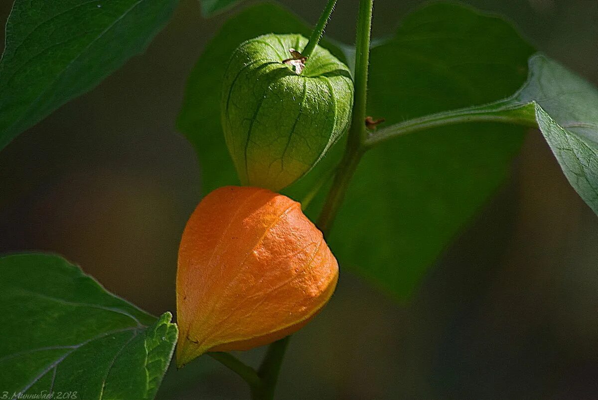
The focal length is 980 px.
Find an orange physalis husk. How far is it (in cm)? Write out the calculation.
Position in the image: (248, 272)
Opposite edges: (180, 364), (298, 204)
Span in pixels = sqrt((298 - 180)^2 + (364 - 204)^2) = 199 px
Real span ≈ 4.8 cm
Distance = focal length * real span / span in pixels = 980 * 4.8 / 199 = 23.6 cm
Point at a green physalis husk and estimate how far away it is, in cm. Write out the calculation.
Position in the image: (282, 108)
Opposite edges: (262, 186), (301, 36)
Span in pixels = sqrt((301 - 262)^2 + (186 - 36)^2) = 155 px
Real span ≈ 4.0 cm
Distance = focal length * real span / span in pixels = 980 * 4.0 / 155 = 25.3 cm
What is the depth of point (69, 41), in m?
0.255
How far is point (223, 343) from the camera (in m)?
0.236
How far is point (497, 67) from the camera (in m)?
0.354
